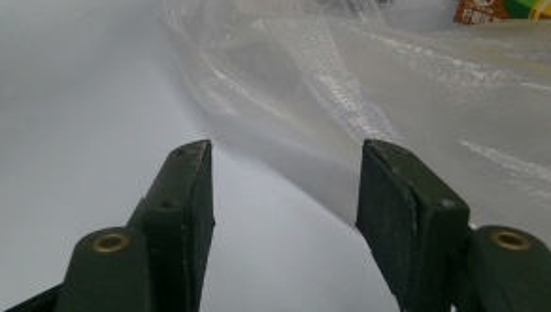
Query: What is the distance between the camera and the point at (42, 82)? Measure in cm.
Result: about 24cm
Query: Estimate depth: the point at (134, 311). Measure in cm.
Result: about 5cm
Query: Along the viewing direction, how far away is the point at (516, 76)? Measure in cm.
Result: about 15cm
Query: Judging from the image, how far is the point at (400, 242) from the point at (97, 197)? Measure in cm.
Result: about 16cm
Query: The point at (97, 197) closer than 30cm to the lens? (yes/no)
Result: yes
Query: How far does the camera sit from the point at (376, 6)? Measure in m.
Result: about 0.18m
